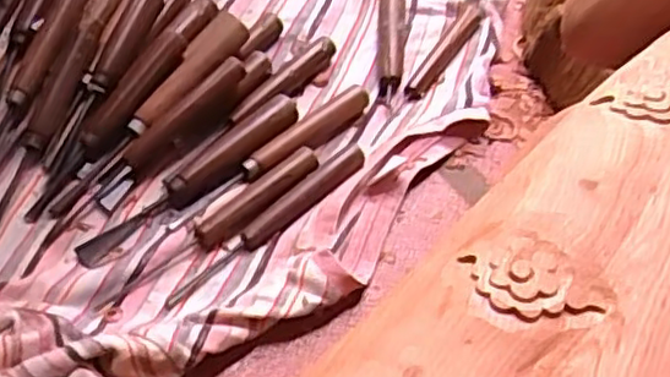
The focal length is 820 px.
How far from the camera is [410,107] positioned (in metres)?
0.656

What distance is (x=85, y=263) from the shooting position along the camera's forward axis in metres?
0.528

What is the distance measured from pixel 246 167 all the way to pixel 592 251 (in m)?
0.327

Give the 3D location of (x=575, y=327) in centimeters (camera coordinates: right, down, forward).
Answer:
(8.1, 4.7, 28.2)

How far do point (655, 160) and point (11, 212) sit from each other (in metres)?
0.409

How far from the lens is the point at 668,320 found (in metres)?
0.283

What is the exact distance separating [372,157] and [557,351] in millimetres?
345

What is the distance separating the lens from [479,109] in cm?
65.0

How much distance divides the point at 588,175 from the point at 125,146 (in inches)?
13.89

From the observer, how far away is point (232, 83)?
611 mm

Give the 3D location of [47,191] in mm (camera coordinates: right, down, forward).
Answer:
(-200, 2, 556)

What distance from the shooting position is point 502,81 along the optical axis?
0.699 meters

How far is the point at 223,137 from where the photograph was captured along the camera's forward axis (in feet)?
1.955

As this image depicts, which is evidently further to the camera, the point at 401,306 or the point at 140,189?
the point at 140,189

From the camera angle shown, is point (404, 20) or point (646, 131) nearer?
point (646, 131)

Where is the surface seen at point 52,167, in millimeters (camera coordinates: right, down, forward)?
(-199, -15, 564)

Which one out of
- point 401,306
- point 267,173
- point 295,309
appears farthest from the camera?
point 267,173

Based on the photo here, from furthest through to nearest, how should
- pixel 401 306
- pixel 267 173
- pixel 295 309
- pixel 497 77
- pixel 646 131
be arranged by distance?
pixel 497 77
pixel 267 173
pixel 295 309
pixel 646 131
pixel 401 306

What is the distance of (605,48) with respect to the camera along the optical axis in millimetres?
477

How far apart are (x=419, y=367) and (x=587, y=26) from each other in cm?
27.4

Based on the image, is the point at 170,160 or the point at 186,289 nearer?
the point at 186,289

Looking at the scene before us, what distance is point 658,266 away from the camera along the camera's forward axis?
294 millimetres

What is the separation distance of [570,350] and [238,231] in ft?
1.034
